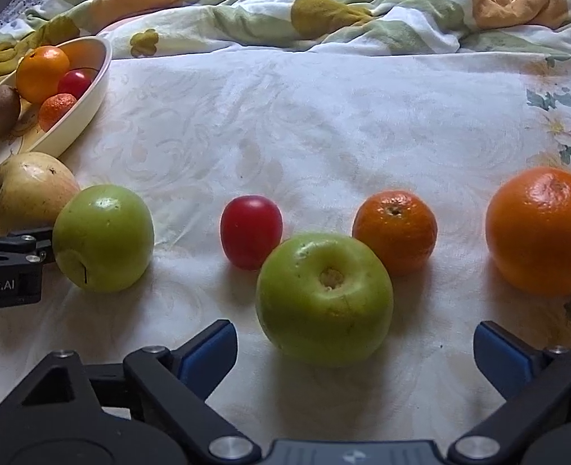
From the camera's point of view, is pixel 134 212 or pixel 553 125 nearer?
pixel 134 212

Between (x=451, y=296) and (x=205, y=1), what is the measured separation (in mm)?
854

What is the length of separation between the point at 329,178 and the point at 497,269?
98 mm

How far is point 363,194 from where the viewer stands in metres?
0.21

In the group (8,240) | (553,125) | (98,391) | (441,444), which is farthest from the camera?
(553,125)

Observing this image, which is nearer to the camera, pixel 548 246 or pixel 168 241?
pixel 548 246

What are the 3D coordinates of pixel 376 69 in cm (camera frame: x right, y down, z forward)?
(6.1, -11.5, 27.4)

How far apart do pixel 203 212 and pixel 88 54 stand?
247 mm

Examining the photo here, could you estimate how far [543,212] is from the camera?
0.14 meters

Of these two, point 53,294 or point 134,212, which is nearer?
point 134,212

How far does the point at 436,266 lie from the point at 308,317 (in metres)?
0.07

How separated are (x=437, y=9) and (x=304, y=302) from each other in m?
0.61

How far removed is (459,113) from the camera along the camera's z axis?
0.754ft

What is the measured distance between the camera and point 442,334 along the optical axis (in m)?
0.16

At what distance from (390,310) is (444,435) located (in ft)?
0.18

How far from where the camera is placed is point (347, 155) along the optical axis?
0.744 feet

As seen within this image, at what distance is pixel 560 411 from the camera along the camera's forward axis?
0.06 metres

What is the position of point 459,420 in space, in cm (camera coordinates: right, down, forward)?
(6.4, 7.3, 13.8)

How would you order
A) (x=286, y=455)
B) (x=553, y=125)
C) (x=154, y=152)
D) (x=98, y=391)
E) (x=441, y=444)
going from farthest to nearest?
(x=154, y=152) > (x=553, y=125) > (x=441, y=444) > (x=98, y=391) > (x=286, y=455)

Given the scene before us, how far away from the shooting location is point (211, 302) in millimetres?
192

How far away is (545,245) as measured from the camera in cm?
13.7

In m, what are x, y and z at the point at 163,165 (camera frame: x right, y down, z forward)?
(-0.077, -0.041, 0.253)

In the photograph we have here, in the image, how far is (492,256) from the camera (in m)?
0.16
